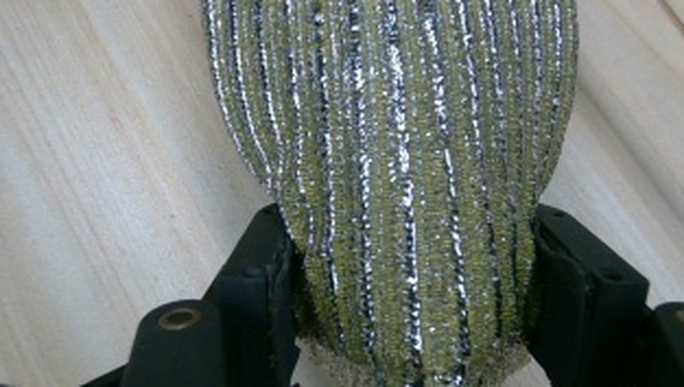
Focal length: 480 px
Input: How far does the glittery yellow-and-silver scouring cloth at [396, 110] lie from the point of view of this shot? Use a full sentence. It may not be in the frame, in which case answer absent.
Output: By my estimate, the glittery yellow-and-silver scouring cloth at [396, 110] is 2.9 in from the camera.
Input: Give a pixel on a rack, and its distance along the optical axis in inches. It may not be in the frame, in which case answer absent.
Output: absent
